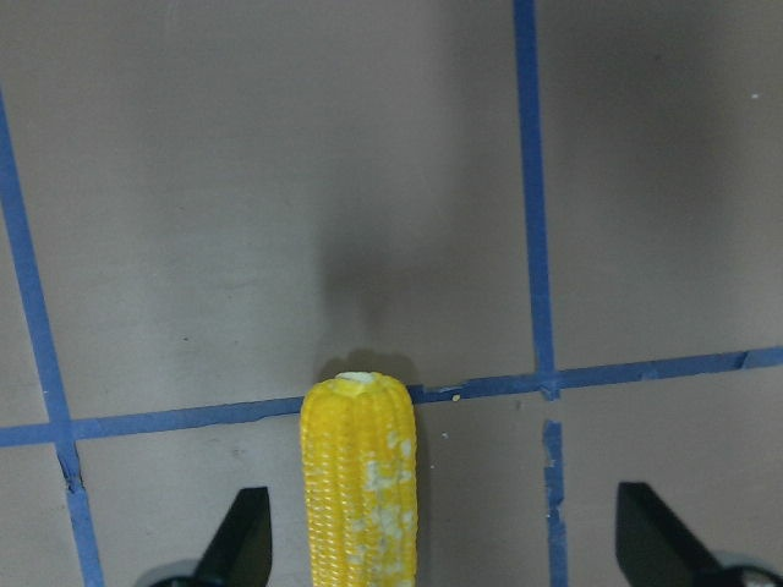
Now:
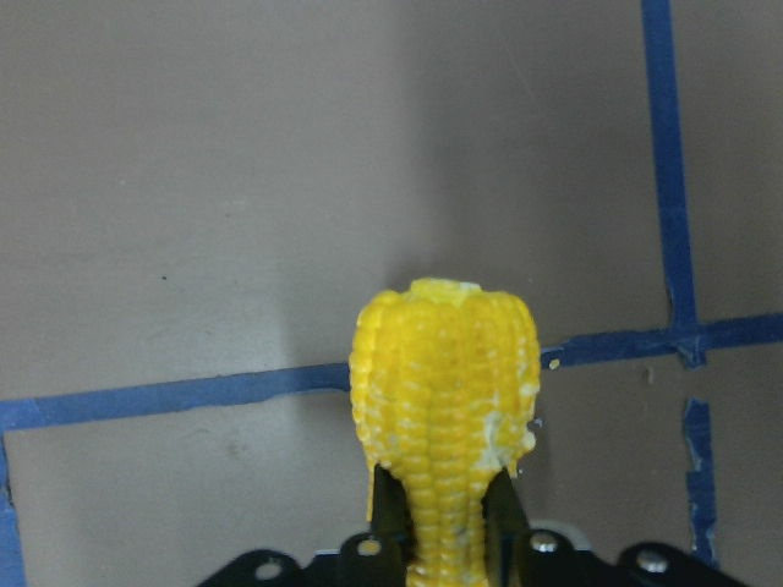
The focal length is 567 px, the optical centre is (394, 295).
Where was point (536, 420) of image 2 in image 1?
[443, 434]
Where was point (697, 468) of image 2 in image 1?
[552, 465]
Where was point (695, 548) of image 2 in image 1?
[548, 516]
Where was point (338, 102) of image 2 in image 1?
[307, 219]
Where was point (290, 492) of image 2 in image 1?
[275, 480]
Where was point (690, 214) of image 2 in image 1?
[553, 298]
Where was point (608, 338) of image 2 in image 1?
[493, 380]
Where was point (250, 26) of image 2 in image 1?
[244, 165]
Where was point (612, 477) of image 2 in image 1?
[493, 471]
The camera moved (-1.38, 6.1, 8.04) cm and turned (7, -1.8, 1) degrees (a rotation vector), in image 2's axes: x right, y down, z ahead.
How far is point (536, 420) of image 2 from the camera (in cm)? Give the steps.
In image 1: (443, 434)
Lens distortion: small
Without the rotation = (443, 434) rotated by (-7, 1.8, -1) degrees = (466, 510)
Disparity in y = 510 - 420 = 90 px
Pixels from centre = 510 - 295 = 215 px
Depth = (focal length * move down - pixels from centre * move ahead) / disparity = (567 * 6.1 - 215 * 8.04) / 90 = (3458.7 - 1728.6) / 90 = 1730.1 / 90 = 19.2 cm
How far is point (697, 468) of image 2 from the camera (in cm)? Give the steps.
In image 1: (552, 465)
Lens distortion: small
Without the rotation = (552, 465) rotated by (-7, 1.8, -1) degrees = (583, 543)
Disparity in x = 583 - 697 = -114 px
Pixels from centre = 583 - 394 = 189 px
Depth = (focal length * move right - pixels from centre * move ahead) / disparity = (567 * (-1.38) - 189 * 8.04) / (-114) = (-782.46 - 1519.56) / (-114) = -2302.02 / (-114) = 20.2 cm
